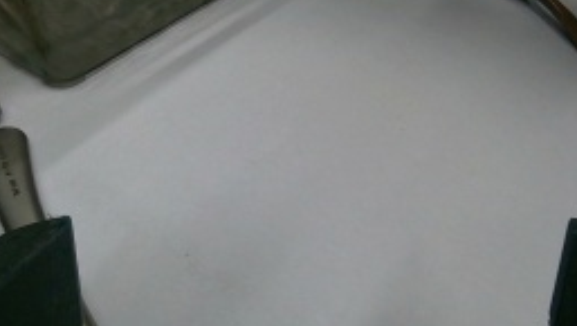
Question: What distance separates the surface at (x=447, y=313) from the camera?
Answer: around 161 mm

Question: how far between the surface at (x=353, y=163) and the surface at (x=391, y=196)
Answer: around 22 mm

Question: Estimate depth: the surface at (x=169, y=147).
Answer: around 200 mm

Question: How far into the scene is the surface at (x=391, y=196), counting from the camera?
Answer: around 197 mm

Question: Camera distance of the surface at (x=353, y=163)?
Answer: around 208 mm

